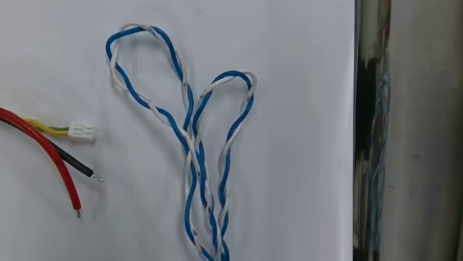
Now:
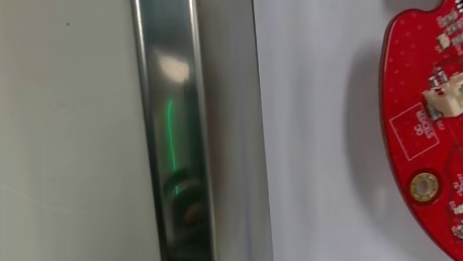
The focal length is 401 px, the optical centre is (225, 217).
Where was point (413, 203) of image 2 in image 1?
out of view
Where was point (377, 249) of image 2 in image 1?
out of view
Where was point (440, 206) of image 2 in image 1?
out of view
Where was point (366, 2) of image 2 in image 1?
out of view
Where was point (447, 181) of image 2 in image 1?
out of view
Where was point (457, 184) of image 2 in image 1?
out of view
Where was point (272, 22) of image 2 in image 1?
out of view
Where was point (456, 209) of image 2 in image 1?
out of view
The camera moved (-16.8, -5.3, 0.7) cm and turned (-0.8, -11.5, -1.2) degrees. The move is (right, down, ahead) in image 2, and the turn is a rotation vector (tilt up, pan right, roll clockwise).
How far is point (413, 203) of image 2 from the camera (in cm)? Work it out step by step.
Same point in image 1: out of view, so can't triangulate
Depth by eye ≈ 8.3 cm
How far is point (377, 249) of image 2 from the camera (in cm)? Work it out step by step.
Same point in image 1: out of view, so can't triangulate
Depth by eye ≈ 10.2 cm
